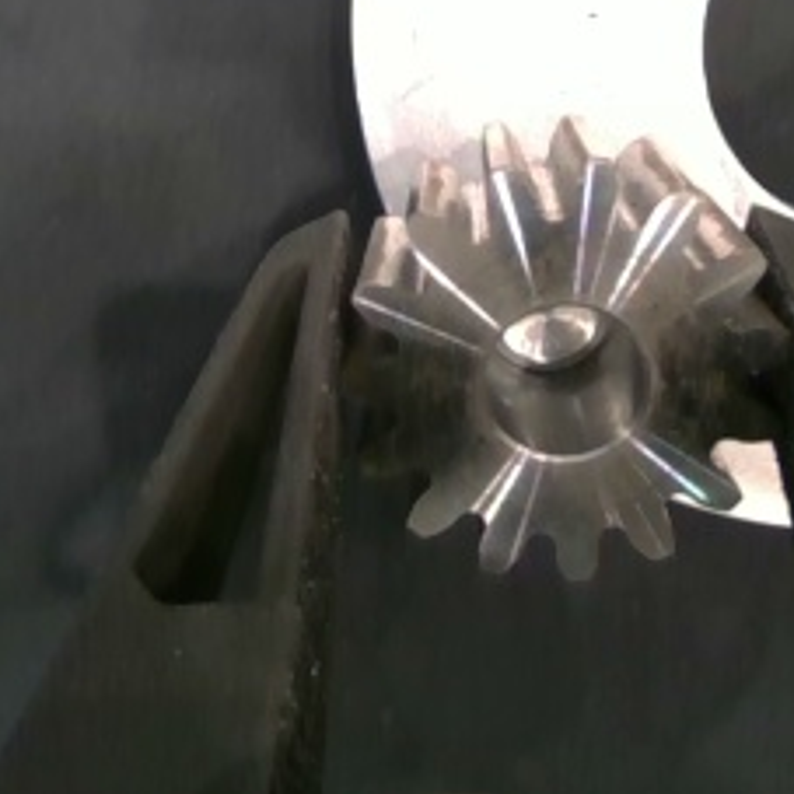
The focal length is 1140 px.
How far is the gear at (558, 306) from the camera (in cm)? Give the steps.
Actual span ≈ 4.0 cm
Opposite edges: (527, 538), (582, 133)
Apparent span = √((582 - 527)² + (538 - 133)²) = 409 px
Distance from the camera = focal length × actual span / apparent span = 1140 × 4.0 / 409 = 11.1 cm
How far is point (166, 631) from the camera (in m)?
0.073
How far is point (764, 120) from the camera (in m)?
0.148
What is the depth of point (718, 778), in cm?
18.1
